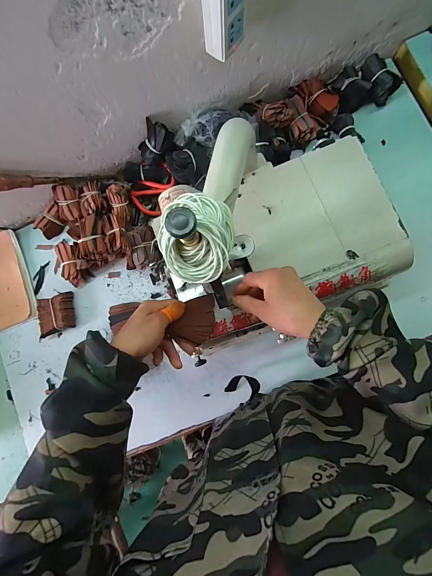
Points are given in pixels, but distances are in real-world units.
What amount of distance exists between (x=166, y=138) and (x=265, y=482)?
0.530 meters

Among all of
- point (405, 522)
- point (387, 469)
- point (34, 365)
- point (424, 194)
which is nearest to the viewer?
point (405, 522)

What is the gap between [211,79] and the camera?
471 millimetres

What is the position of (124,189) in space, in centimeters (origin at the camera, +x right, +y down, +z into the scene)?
(-17.9, -19.4, 55.4)

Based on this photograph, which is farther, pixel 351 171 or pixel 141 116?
pixel 141 116

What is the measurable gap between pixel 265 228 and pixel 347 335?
20.9 centimetres

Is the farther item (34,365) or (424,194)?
(34,365)

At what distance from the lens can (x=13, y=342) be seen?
0.605 m

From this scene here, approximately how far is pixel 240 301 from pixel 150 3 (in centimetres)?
37.7

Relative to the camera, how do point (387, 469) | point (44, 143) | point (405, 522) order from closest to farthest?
1. point (405, 522)
2. point (387, 469)
3. point (44, 143)

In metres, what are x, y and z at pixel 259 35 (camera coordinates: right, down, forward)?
(0.067, -0.385, 0.429)

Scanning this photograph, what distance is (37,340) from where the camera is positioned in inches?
23.80

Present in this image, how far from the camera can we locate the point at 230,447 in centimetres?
34.7

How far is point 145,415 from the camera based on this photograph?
1.831 ft

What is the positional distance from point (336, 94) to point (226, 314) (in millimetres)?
479

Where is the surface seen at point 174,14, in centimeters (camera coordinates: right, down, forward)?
(-5.3, -34.7, 35.7)

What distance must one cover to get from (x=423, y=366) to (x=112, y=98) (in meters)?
0.546

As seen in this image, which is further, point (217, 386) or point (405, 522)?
point (217, 386)

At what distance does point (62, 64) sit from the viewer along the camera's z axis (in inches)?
14.22

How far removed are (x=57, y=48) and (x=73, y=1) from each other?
2.19 inches

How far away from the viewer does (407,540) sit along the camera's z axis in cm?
18.2

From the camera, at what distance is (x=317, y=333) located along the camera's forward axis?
1.001ft

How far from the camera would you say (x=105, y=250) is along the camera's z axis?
53.6cm
